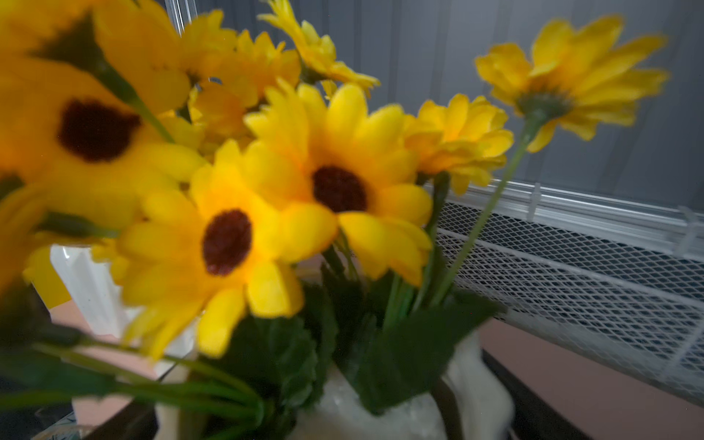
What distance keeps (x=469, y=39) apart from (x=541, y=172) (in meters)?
0.150

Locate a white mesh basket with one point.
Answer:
[572, 267]

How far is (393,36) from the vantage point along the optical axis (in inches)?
11.81

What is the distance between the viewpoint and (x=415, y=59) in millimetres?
294

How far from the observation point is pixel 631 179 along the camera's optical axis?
22.3 centimetres

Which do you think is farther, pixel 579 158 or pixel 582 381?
pixel 579 158

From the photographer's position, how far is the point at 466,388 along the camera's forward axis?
6.8cm

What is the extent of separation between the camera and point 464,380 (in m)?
0.069

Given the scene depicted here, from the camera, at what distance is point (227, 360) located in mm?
63

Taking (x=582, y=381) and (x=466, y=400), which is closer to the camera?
(x=466, y=400)

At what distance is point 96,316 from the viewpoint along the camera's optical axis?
0.161 m

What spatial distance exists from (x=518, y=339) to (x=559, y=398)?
3.6 cm

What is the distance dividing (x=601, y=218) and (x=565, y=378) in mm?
171

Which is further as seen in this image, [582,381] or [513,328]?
[513,328]

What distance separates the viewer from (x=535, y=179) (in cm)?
26.5

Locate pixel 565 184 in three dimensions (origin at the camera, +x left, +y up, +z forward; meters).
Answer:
(-0.229, 0.030, 0.252)

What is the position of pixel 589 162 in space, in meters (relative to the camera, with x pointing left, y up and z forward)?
(-0.236, 0.047, 0.235)

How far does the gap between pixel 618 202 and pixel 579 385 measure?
7.22 inches
